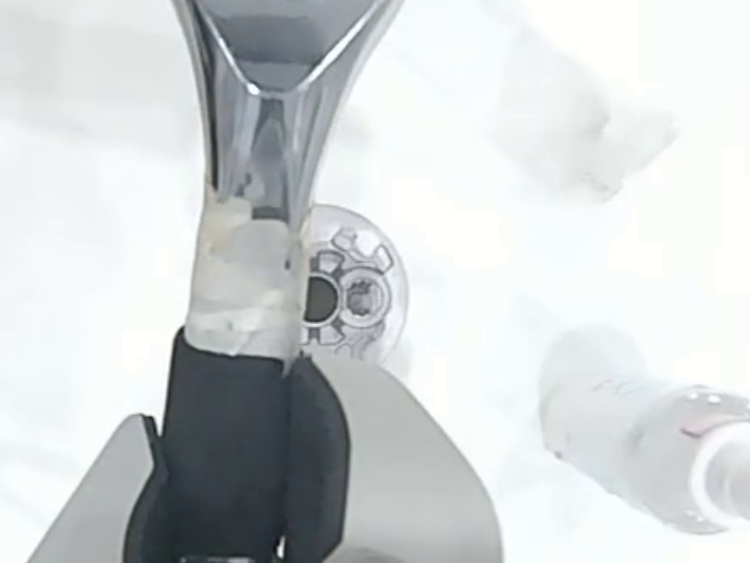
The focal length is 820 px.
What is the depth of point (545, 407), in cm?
31.1
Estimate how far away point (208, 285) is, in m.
0.114
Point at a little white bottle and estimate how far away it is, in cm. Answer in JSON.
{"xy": [693, 455], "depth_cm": 19.7}
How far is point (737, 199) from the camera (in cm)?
29.3
